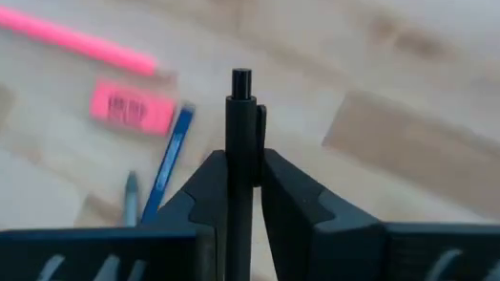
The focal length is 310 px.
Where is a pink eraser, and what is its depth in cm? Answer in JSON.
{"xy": [132, 108], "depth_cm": 19.1}
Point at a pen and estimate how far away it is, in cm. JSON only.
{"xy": [240, 130], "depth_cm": 9.8}
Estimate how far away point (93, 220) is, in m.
0.192
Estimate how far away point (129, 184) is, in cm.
19.0
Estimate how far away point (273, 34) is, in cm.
19.0
